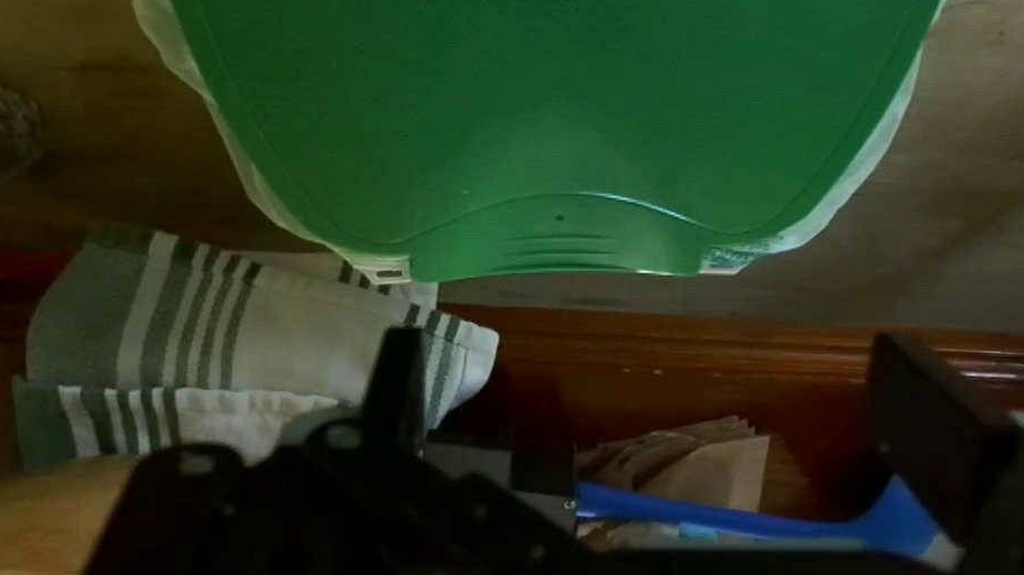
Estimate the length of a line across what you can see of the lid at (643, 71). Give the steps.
True size ≈ 24.6 cm
Edges: (200, 71), (906, 71)
Size in pixels = 906 - 200 = 706 px
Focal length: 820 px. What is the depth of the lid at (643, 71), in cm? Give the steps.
Distance from the camera = focal length * true size / size in pixels = 820 * 24.6 / 706 = 28.6 cm
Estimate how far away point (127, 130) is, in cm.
52.6
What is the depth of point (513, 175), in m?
0.303
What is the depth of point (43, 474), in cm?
37.2
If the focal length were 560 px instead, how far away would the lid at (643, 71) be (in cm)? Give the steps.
Distance from the camera = focal length * true size / size in pixels = 560 * 24.6 / 706 = 19.5 cm
